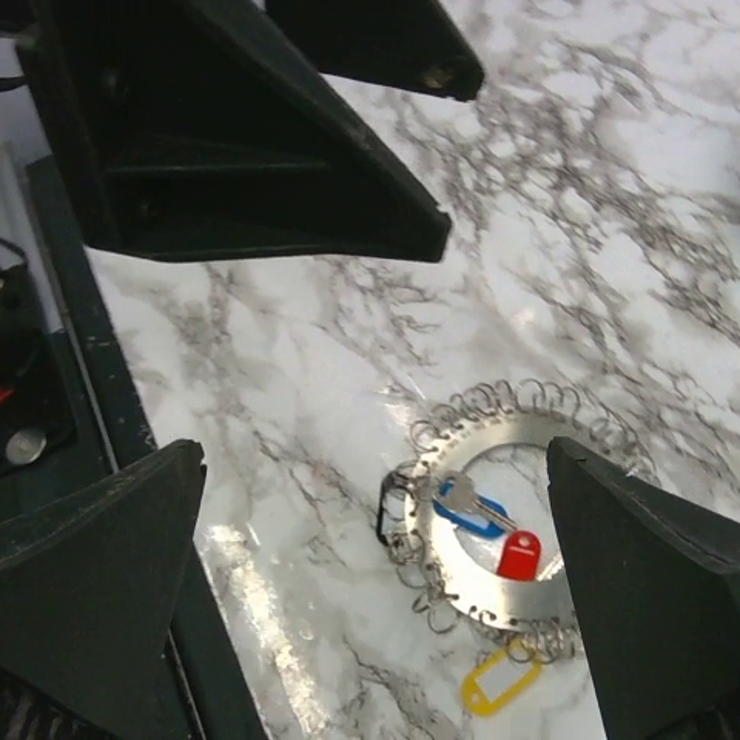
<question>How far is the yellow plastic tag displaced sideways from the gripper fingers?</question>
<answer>Roughly 6.2 cm to the right.</answer>
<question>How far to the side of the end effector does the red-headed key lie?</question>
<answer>It comes to 8.2 cm to the right.</answer>
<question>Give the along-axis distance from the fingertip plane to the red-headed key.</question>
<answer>Approximately 6.7 cm.</answer>
